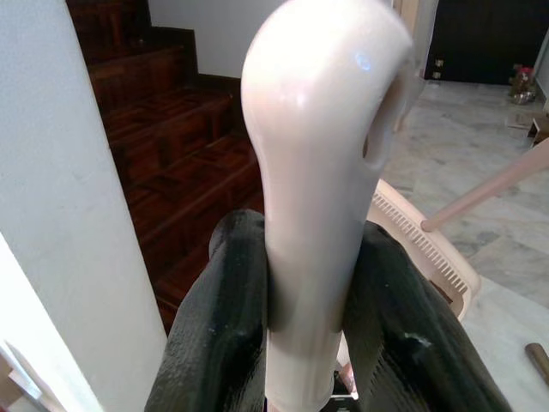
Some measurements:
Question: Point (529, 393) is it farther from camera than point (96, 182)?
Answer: Yes

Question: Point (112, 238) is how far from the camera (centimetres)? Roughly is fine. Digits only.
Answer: 46

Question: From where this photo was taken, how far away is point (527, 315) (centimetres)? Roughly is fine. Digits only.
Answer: 100

